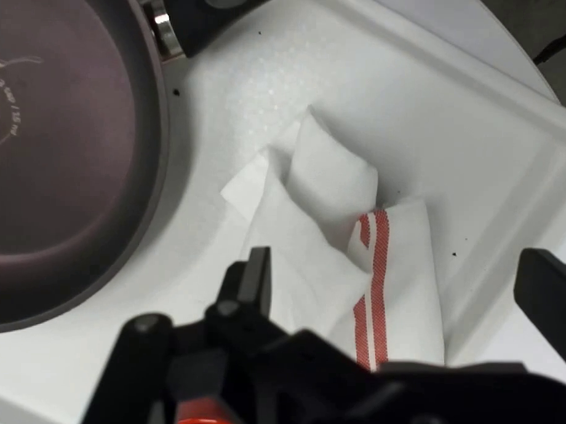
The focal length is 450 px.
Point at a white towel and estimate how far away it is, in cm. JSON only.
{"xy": [323, 282], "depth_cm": 27.7}
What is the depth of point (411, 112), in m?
0.335
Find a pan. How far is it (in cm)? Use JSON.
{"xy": [42, 139], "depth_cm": 33.8}
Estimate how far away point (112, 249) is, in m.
0.327
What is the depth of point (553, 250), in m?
0.335
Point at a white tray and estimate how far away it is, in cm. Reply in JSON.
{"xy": [471, 144], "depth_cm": 34.0}
